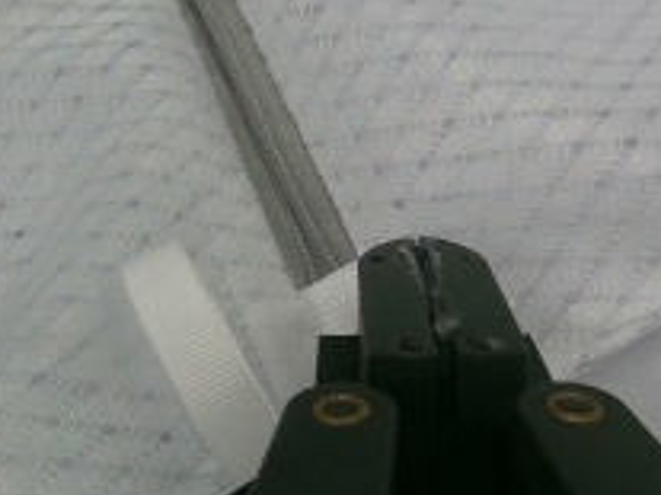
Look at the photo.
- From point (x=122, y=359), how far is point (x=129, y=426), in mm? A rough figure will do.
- 10 millimetres
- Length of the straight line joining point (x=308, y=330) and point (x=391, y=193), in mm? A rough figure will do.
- 31 millimetres
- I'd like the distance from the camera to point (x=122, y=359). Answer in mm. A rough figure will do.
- 103 millimetres
